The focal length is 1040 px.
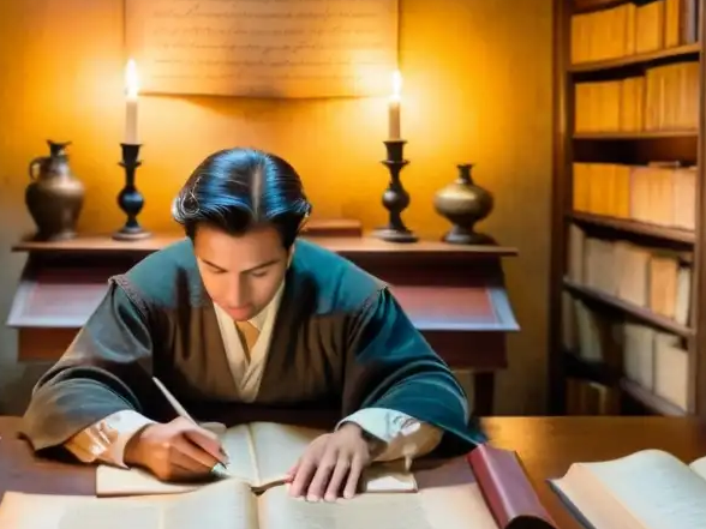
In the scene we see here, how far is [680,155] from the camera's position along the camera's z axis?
10.9 feet

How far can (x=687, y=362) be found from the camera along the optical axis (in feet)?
9.61

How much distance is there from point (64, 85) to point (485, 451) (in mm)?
2672

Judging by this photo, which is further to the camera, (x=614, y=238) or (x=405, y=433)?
(x=614, y=238)

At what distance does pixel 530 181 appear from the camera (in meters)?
3.73

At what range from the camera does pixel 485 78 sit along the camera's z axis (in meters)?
3.69

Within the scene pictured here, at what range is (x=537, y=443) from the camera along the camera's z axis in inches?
60.8

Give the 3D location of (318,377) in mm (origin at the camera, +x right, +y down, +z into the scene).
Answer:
(-57, 185, 1725)

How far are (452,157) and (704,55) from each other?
1.17 m

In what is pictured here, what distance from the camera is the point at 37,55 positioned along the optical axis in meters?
3.58

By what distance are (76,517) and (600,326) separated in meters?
2.61

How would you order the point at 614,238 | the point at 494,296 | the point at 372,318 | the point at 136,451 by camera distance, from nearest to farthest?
the point at 136,451, the point at 372,318, the point at 494,296, the point at 614,238

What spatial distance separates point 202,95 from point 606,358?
163cm

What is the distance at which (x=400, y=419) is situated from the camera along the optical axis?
56.5 inches

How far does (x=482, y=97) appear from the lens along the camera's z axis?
3697 mm

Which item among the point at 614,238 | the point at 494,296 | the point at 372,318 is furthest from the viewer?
the point at 614,238

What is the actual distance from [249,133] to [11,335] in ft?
3.67

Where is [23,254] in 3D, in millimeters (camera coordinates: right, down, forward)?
(-1170, -33, 3643)

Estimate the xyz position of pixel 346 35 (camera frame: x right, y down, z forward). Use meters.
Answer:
(-0.02, -0.80, 3.62)

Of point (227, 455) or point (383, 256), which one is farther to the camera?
point (383, 256)

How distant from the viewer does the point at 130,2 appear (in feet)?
11.6

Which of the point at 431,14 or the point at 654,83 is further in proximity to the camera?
the point at 431,14

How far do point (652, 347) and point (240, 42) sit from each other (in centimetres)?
168
